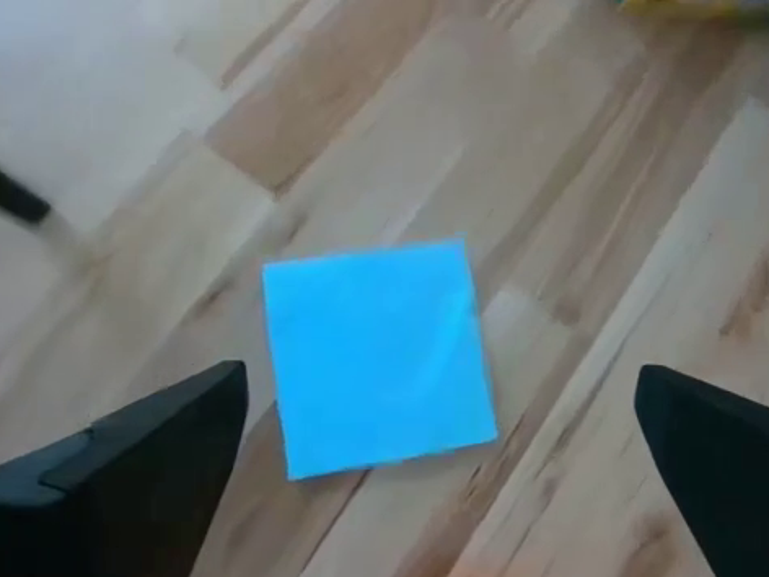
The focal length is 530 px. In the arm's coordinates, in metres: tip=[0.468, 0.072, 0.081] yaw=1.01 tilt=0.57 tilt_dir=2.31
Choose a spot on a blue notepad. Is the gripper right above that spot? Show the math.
Blue notepad: at (377, 356)
Going straight down, the gripper lands at: (398, 396)
Error right in the picture ≈ -0.008 m
Error up in the picture ≈ 0.014 m
Picture right, in the arm's axes = (cos(yaw), sin(yaw)) = (cos(1.01), sin(1.01)) = (0.532, 0.847)
Picture up, in the arm's axes = (-sin(yaw), cos(yaw)) = (-0.847, 0.532)
Move = error right × picture right + error up × picture up = -0.008 × (0.532, 0.847) + 0.014 × (-0.847, 0.532) = (-0.016, 0.001) m
Target = tip + move = (0.468, 0.072) + (-0.016, 0.001) = (0.452, 0.073) m
Length of the move = √((-0.016)² + 0.001²) = 0.016 m
Lined up (within 0.02 m)? 0.016 < 0.02, so yes
